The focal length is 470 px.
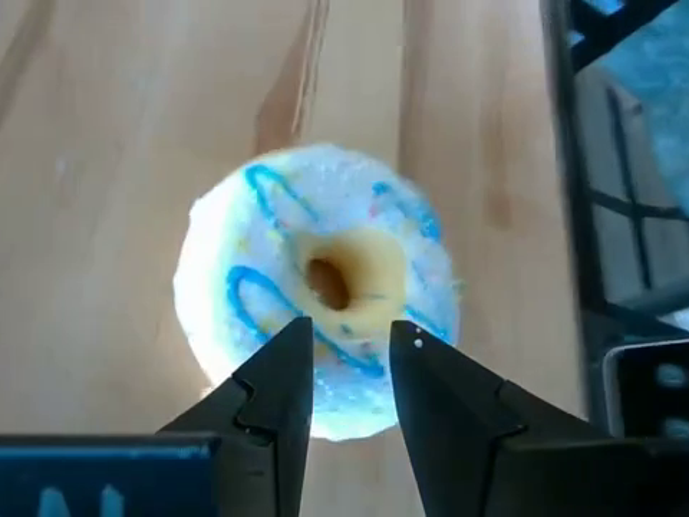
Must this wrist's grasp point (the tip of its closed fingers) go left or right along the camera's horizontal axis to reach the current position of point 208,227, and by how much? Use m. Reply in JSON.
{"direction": "left", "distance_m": 0.038}

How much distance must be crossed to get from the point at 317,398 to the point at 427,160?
119 millimetres

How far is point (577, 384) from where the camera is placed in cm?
19.4

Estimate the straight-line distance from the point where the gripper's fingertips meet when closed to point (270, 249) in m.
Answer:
0.032

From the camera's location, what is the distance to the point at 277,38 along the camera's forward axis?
17.7cm

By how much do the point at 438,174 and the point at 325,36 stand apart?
73 millimetres

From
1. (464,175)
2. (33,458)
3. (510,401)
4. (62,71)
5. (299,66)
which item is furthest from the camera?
(464,175)

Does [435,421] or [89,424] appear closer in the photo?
[435,421]

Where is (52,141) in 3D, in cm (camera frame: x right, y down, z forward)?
(-8.2, -3.3, 12.5)

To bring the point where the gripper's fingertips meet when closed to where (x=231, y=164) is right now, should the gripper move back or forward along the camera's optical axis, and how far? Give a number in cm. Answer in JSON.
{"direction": "forward", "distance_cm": 4.0}

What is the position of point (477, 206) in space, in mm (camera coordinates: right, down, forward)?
(56, -22, 200)

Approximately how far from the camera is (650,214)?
1354 millimetres

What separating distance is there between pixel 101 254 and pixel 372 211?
0.249 ft

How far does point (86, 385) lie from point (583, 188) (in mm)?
237

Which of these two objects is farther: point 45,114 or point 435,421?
point 45,114

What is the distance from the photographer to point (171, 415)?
118mm

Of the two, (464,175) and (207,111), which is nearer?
(207,111)

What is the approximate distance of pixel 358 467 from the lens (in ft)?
0.453

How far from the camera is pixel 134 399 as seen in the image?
0.376 feet

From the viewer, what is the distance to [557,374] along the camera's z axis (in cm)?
19.0

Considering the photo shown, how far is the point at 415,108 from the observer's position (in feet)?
0.659

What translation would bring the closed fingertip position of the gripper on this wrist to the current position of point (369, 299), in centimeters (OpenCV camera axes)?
(0.3, -0.9, 2.2)

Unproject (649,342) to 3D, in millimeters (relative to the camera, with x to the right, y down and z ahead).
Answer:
(117, 32, 184)

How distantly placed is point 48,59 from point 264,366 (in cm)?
12.0

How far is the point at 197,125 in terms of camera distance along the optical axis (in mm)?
148

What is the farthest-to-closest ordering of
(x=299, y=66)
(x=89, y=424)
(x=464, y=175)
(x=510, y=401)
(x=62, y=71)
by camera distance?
1. (x=464, y=175)
2. (x=299, y=66)
3. (x=62, y=71)
4. (x=89, y=424)
5. (x=510, y=401)

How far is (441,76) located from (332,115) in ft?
0.227
